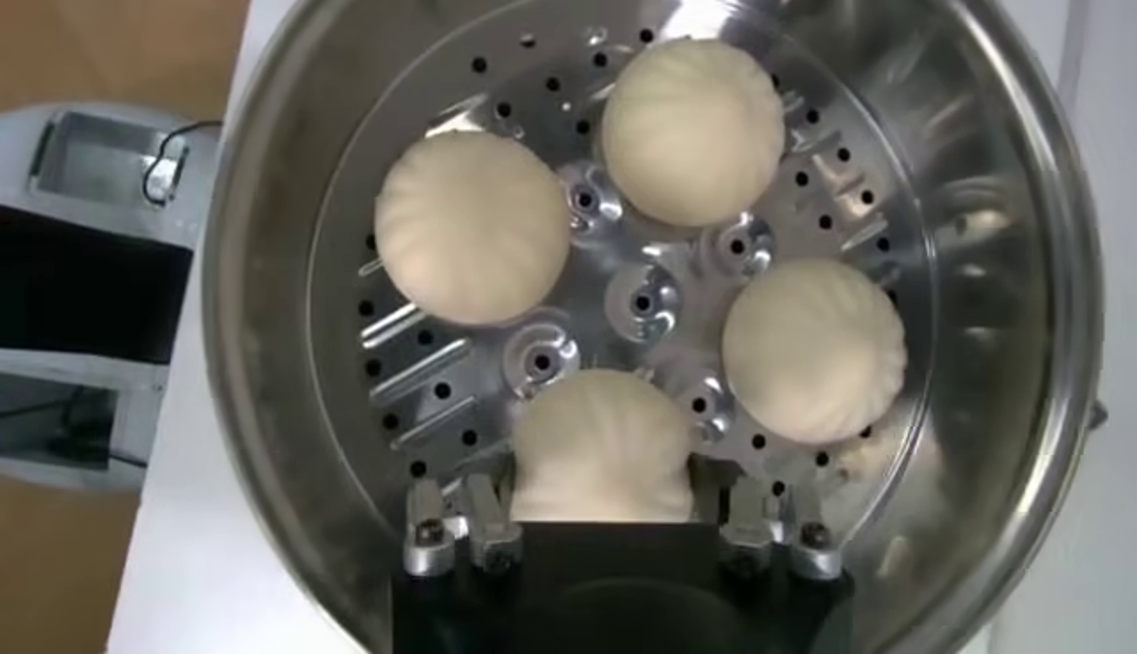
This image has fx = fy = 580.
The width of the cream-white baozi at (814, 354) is 7 cm.
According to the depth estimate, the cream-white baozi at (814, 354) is 22 cm from the camera.
